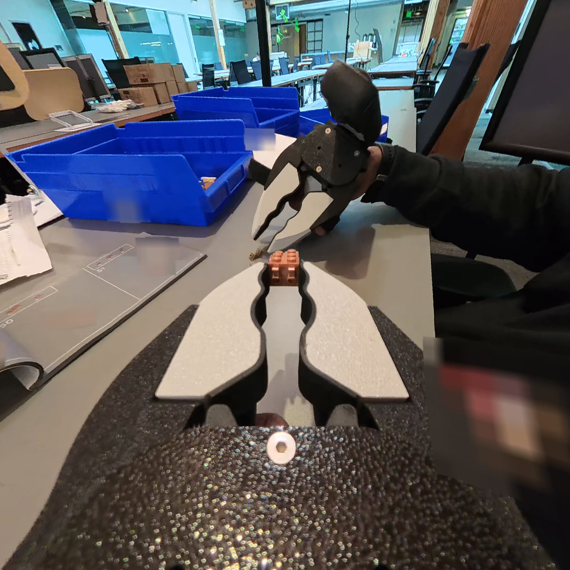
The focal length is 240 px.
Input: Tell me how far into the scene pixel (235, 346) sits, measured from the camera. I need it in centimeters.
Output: 7.6 centimeters
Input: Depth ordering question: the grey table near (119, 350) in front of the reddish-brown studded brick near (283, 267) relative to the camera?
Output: no
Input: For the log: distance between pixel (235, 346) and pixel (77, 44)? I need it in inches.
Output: 321.9 inches
